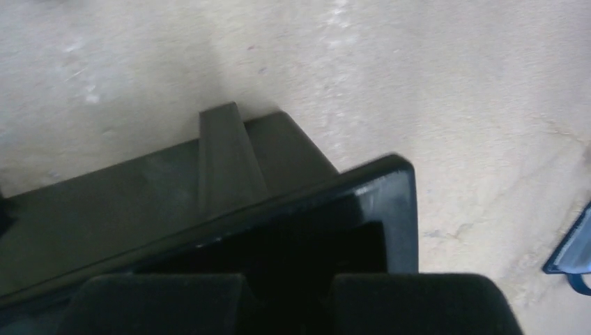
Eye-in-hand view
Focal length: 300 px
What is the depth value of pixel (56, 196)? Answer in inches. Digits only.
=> 4.1
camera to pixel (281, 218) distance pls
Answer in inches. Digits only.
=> 2.2
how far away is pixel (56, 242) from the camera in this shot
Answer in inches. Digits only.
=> 3.1
